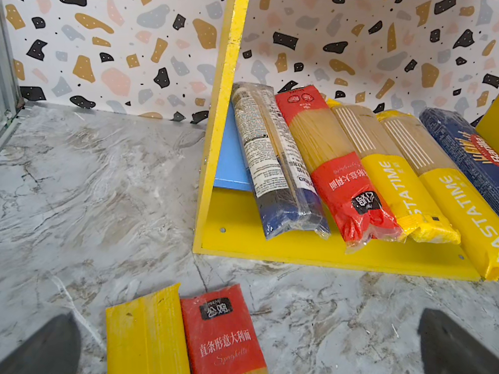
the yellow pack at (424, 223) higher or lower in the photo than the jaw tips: Higher
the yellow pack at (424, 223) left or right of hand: Right
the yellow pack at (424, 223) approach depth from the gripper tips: 25 cm
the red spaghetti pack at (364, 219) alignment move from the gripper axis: Right 13 cm, down 16 cm
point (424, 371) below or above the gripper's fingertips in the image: Below
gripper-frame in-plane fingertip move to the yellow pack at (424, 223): Right 20 cm, down 17 cm
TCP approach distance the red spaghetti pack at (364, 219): 24 cm
